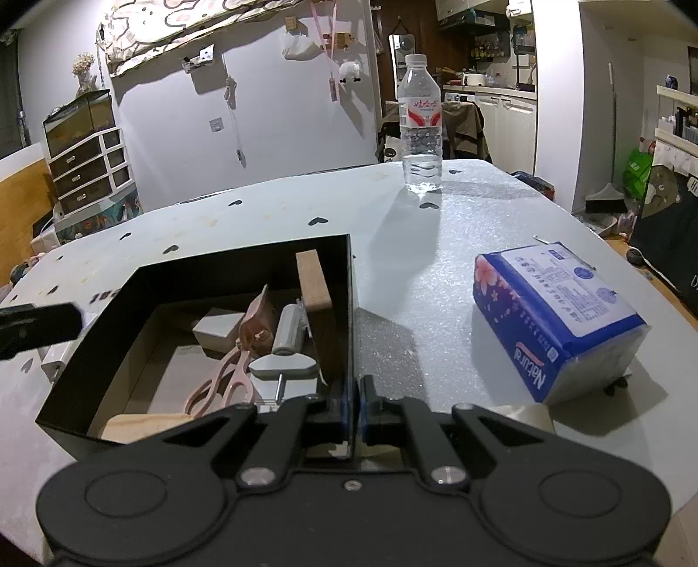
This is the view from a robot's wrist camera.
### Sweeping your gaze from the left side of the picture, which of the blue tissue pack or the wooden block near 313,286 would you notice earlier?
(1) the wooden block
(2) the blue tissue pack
(1) the wooden block

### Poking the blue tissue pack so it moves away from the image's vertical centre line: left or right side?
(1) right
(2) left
(2) left

